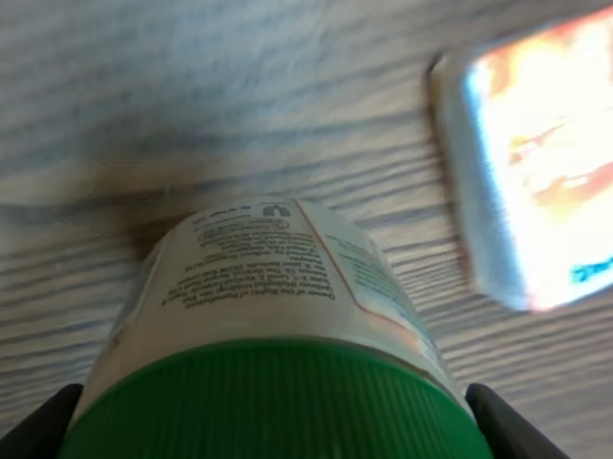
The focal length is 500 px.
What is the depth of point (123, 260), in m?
0.148
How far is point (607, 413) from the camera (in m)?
0.184
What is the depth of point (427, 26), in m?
0.147
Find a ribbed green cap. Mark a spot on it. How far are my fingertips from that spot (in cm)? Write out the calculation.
Where the fingertips would meet: pixel (243, 417), depth ≈ 9.5 cm
Ribbed green cap: pixel (288, 425), depth ≈ 5.5 cm
Ahead = object depth - fingertip depth = 5.5 - 9.5 = -4.0 cm
Right of the fingertips ≈ 0.5 cm
Down from the fingertips ≈ -1.3 cm
Distance = √(ahead² + right² + down²) = √((-4.0)² + 0.5² + (-1.3)²) = 4.2 cm
